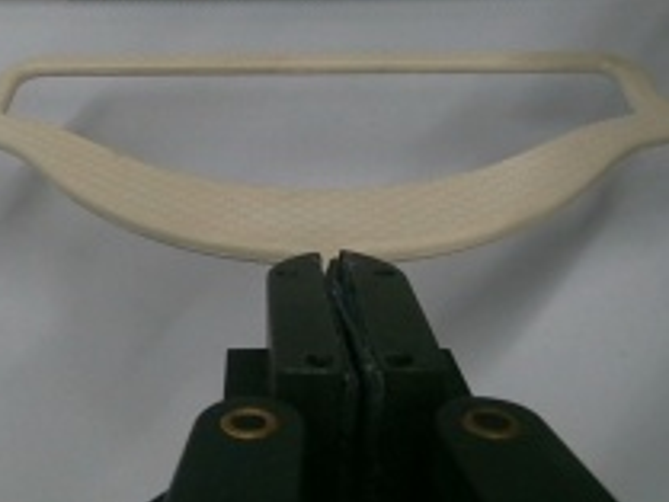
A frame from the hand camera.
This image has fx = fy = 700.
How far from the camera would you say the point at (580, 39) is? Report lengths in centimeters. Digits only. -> 21.3
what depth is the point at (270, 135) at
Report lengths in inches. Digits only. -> 7.6
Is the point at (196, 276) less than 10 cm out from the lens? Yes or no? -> No
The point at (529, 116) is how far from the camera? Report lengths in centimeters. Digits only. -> 20.1
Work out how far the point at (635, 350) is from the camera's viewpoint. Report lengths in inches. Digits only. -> 6.9
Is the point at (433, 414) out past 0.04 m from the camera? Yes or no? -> Yes
